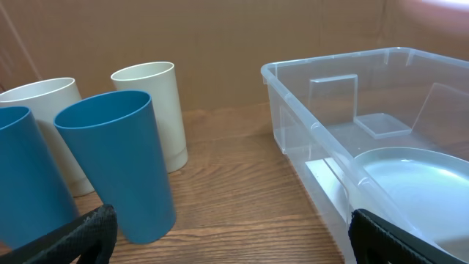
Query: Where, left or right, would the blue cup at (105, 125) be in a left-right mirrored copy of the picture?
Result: Right
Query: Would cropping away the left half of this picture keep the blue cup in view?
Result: No
